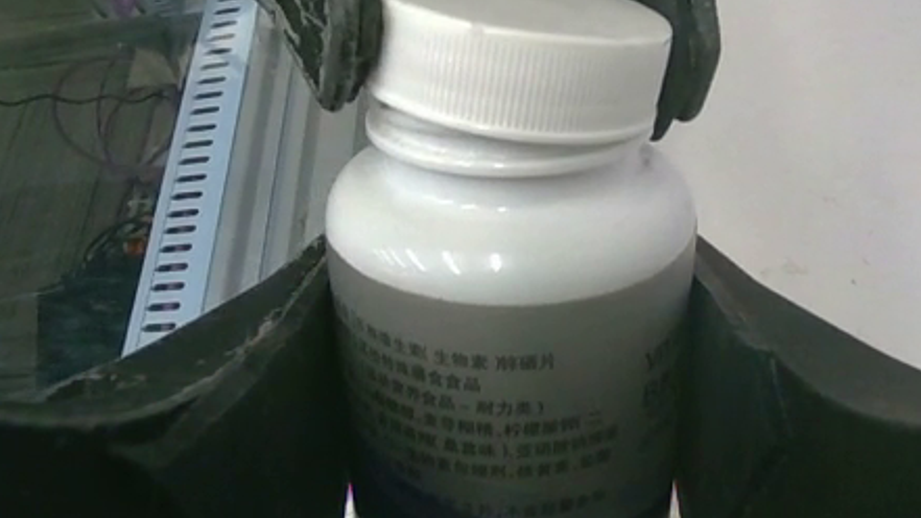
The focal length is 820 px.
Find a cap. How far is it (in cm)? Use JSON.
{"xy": [508, 55], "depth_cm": 8.8}
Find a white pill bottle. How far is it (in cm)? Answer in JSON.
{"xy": [512, 228], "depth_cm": 9.4}
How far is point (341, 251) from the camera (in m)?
0.102
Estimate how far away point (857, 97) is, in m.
0.427
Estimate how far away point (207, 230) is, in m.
0.431
